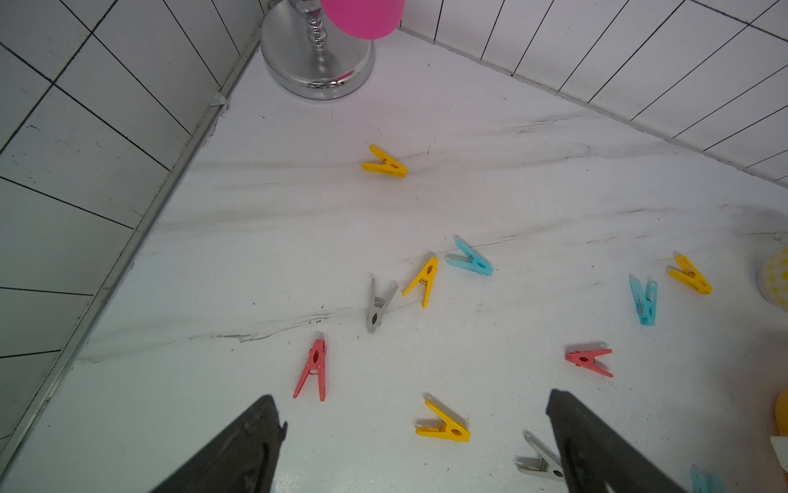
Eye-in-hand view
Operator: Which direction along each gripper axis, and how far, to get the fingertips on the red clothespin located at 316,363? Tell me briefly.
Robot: Move the gripper 9.1cm to the left, 14.1cm down and 14.1cm forward.
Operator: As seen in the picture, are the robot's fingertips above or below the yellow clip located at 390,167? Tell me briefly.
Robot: In the picture, the robot's fingertips are below the yellow clip located at 390,167.
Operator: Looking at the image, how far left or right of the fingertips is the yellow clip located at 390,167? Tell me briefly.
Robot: My estimate is 1.8cm to the left.
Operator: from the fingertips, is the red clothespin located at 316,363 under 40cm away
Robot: yep
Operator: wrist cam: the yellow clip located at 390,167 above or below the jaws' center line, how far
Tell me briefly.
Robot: Around 1.5cm up, I think.
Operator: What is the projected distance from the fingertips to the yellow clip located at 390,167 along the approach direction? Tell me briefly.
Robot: 29.0cm.
